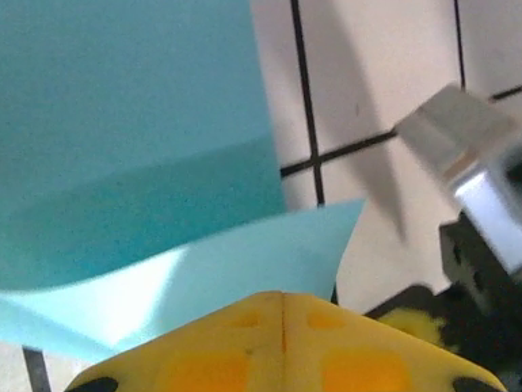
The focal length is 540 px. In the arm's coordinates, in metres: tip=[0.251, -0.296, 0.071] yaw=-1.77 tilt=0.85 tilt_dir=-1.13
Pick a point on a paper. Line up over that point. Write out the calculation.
Paper: at (44, 10)
Spot straight below the gripper: (117, 257)
Offset right in the image ≈ -0.020 m
Offset up in the image ≈ 0.061 m
Image right, in the arm's axes = (cos(yaw), sin(yaw)) = (cos(-1.77), sin(-1.77)) = (-0.198, -0.980)
Image up, in the arm's axes = (-sin(yaw), cos(yaw)) = (0.980, -0.198)
Move = offset right × image right + offset up × image up = -0.020 × (-0.198, -0.980) + 0.061 × (0.980, -0.198) = (0.064, 0.008) m
New position = tip + move = (0.251, -0.296) + (0.064, 0.008) = (0.315, -0.288) m
Distance to move = √(0.064² + 0.008²) = 0.064 m
Lined up before the move (within 0.02 m)? 0.064 ≥ 0.02, so no
